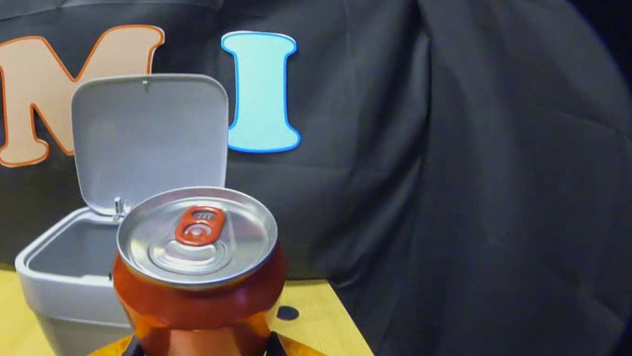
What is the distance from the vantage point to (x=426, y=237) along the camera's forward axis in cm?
78.2

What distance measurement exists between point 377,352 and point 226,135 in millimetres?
947

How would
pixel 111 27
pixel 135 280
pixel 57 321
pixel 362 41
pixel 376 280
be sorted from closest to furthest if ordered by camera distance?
pixel 135 280 → pixel 57 321 → pixel 111 27 → pixel 362 41 → pixel 376 280

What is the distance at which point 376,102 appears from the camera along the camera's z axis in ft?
2.28

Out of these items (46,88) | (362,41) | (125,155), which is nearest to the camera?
(125,155)

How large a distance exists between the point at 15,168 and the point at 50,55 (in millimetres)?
284

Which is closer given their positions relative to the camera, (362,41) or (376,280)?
(362,41)

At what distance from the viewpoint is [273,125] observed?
620 millimetres

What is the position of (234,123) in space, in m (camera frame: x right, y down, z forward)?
(-0.159, -0.127, 0.591)

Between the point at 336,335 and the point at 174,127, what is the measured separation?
511mm

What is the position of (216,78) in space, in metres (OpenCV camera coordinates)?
(-0.187, -0.238, 0.570)

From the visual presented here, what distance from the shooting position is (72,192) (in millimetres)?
461

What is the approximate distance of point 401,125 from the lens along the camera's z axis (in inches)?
28.58

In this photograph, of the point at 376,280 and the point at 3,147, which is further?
the point at 376,280

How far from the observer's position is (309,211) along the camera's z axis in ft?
2.19

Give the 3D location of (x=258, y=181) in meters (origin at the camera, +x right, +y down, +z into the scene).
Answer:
(-0.119, 0.008, 0.616)

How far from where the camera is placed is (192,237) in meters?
0.09

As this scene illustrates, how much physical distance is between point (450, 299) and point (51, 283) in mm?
844

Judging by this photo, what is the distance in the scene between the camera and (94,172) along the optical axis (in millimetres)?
307

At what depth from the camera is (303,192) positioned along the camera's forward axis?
0.65 meters

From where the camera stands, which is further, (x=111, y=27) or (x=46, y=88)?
(x=111, y=27)

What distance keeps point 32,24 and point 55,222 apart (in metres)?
0.52

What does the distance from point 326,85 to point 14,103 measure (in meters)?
0.67
